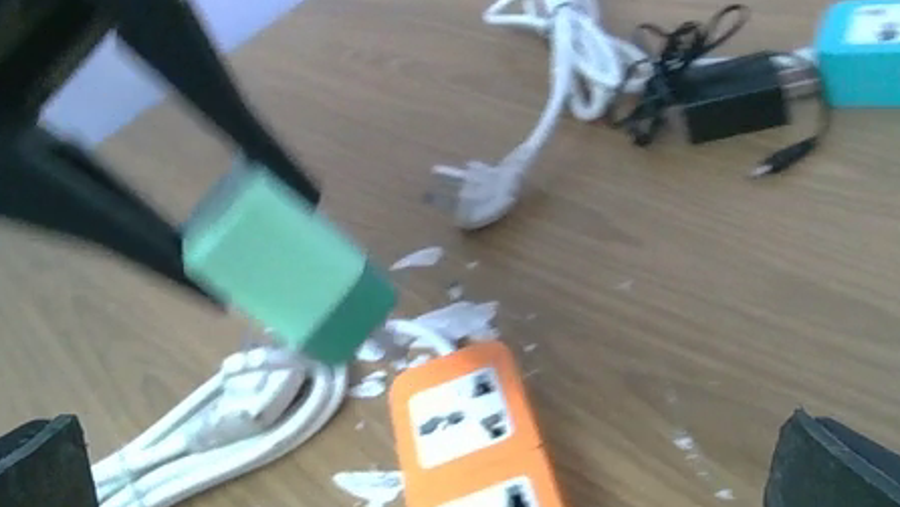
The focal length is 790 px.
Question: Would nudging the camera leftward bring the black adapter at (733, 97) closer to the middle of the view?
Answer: no

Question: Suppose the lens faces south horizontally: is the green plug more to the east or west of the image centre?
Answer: east

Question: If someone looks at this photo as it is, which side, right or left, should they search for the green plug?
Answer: left

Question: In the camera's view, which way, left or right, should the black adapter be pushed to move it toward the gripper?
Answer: left

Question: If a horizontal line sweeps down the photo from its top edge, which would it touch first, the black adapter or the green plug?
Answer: the black adapter

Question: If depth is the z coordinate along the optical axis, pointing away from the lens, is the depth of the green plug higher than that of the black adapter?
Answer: no

